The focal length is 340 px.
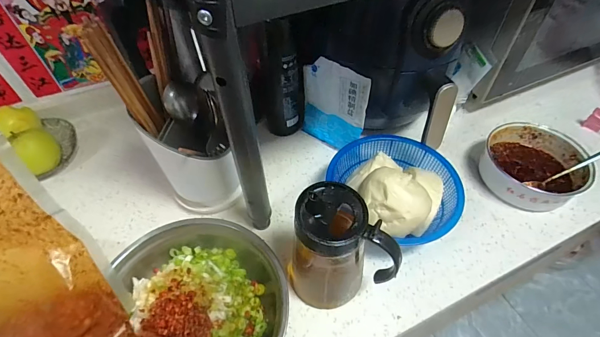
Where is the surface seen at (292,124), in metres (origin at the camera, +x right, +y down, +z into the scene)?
(-0.014, -0.077, 0.594)

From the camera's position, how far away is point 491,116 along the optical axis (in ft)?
2.08

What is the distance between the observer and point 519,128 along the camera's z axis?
1.791ft

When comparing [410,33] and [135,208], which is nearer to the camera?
[410,33]

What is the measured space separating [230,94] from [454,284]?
0.37 metres

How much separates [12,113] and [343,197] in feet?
1.88

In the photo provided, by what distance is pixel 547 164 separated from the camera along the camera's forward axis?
534mm

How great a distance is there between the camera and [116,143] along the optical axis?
2.006 ft

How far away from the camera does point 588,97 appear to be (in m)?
0.66

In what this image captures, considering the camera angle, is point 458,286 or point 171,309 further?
point 458,286

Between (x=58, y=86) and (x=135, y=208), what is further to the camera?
(x=58, y=86)

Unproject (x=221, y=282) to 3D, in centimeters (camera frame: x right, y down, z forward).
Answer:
(-9.7, 14.0, 41.5)

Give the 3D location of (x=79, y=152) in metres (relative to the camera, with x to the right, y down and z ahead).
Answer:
(-0.386, -0.028, 0.590)

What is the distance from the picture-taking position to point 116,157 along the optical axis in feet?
1.93

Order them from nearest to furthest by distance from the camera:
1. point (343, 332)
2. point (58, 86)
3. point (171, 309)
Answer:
point (171, 309) → point (343, 332) → point (58, 86)

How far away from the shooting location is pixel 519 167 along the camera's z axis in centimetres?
54.1

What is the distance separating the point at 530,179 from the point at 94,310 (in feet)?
1.93

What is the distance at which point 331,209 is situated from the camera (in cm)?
34.3

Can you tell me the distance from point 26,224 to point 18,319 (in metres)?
0.06

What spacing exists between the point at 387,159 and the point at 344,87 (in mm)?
127

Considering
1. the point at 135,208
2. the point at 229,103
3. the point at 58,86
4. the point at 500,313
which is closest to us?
the point at 229,103

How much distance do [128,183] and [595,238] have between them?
1.41 m

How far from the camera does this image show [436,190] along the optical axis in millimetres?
452
